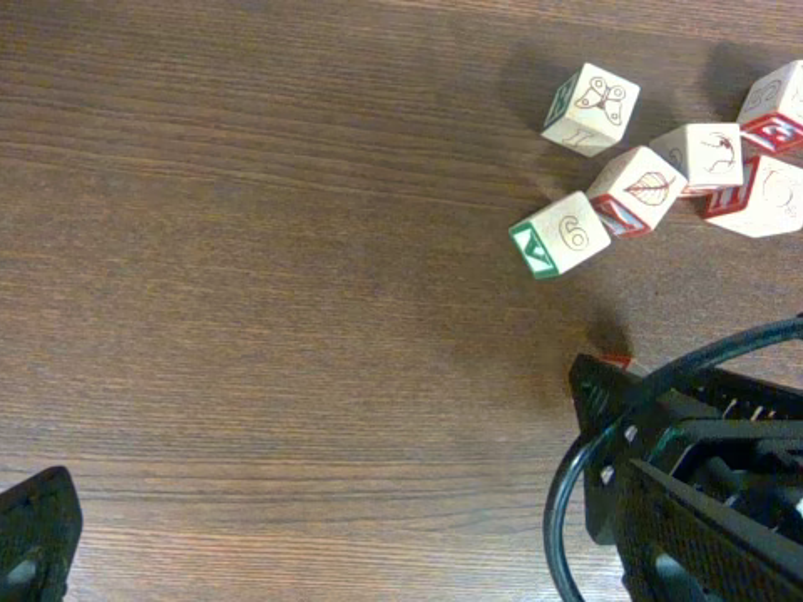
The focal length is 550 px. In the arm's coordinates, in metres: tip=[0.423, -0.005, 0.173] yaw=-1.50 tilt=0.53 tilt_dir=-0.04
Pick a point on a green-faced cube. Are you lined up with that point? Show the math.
Green-faced cube: at (561, 236)
Spot straight below the gripper: (324, 393)
Error right in the image ≈ 0.111 m
Error up in the image ≈ 0.077 m
Image right, in the arm's axes = (cos(yaw), sin(yaw)) = (cos(-1.50), sin(-1.50)) = (0.071, -0.997)
Image up, in the arm's axes = (-sin(yaw), cos(yaw)) = (0.997, 0.071)
Move = error right * image right + error up * image up = 0.111 * (0.071, -0.997) + 0.077 * (0.997, 0.071) = (0.085, -0.105) m
New position = tip + move = (0.423, -0.005) + (0.085, -0.105) = (0.508, -0.110) m
Distance to move = sqrt(0.085^2 + (-0.105)^2) = 0.135 m
Lined up (within 0.02 m)? 0.135 >= 0.02, so no
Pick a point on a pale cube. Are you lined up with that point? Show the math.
Pale cube: at (762, 208)
Spot straight below the gripper: (324, 393)
Error right in the image ≈ 0.214 m
Error up in the image ≈ 0.094 m
Image right, in the arm's axes = (cos(yaw), sin(yaw)) = (cos(-1.50), sin(-1.50)) = (0.071, -0.997)
Image up, in the arm's axes = (-sin(yaw), cos(yaw)) = (0.997, 0.071)
Move = error right * image right + error up * image up = 0.214 * (0.071, -0.997) + 0.094 * (0.997, 0.071) = (0.109, -0.207) m
New position = tip + move = (0.423, -0.005) + (0.109, -0.207) = (0.532, -0.212) m
Distance to move = sqrt(0.109^2 + (-0.207)^2) = 0.234 m
Lined up (within 0.02 m)? 0.234 >= 0.02, so no
